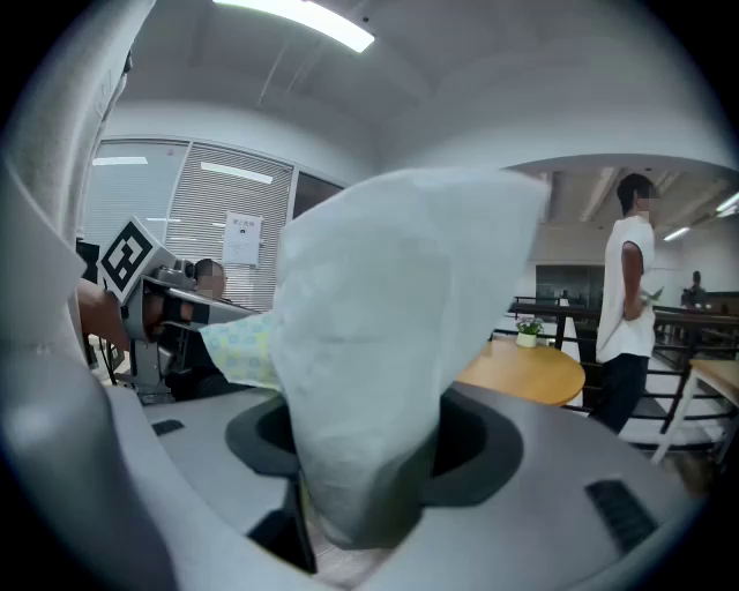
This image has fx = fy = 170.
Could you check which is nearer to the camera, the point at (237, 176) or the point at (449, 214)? point at (449, 214)
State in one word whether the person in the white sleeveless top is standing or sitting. Standing
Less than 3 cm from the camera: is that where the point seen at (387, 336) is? no
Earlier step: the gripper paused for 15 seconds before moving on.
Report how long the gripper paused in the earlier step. 15 seconds
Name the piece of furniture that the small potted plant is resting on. The round wooden table
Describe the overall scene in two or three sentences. A wrist-mounted fisheye camera looks out over a gripper, with a large pale, sheet-like item filling the middle of the view. Behind it is an indoor room with windows covered by blinds, a round wooden table and dark railings. One person in a white sleeveless top stands on the right, and another person is partly visible on the left.
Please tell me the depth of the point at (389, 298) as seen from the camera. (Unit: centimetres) 6.3
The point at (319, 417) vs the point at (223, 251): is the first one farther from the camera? no
